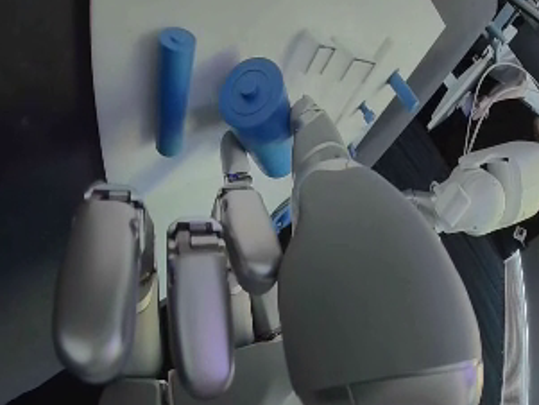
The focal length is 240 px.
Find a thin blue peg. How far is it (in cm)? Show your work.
Location: (174, 90)
Endpoints: (172, 155), (177, 28)
Size in pixels = sqrt((177 - 172)^2 + (155 - 28)^2) = 127 px
Physical size: about 4.8 cm
Depth = focal length * physical size / size in pixels = 240 * 4.8 / 127 = 9.1 cm
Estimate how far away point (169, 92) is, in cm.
8.5
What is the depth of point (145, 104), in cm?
9.6
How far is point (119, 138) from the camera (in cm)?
9.7
